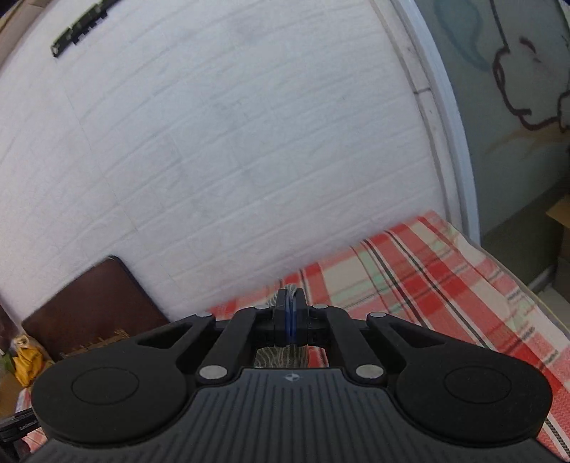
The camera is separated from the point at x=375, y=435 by 3.8 cm.
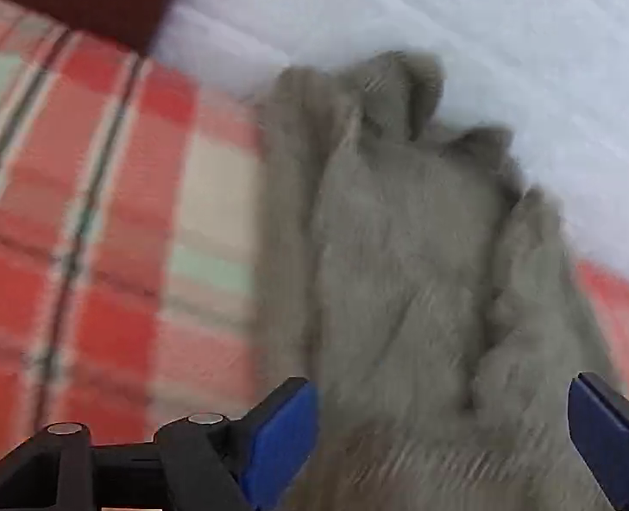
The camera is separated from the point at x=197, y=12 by 40.5 cm.
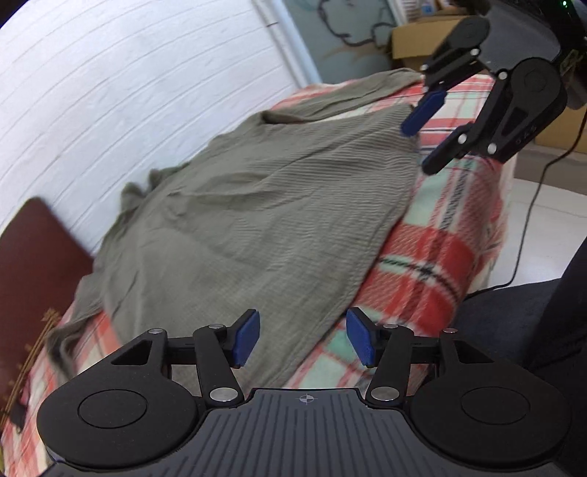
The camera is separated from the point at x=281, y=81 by 76.0 cm.
